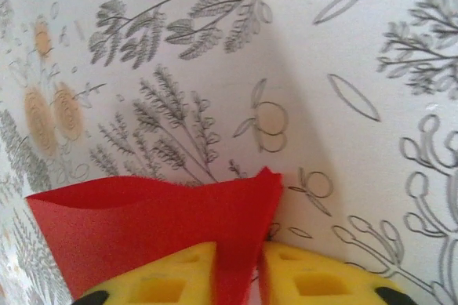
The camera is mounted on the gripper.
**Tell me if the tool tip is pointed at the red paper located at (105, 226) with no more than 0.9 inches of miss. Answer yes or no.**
No

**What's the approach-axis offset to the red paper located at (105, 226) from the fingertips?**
0.023 meters ahead.

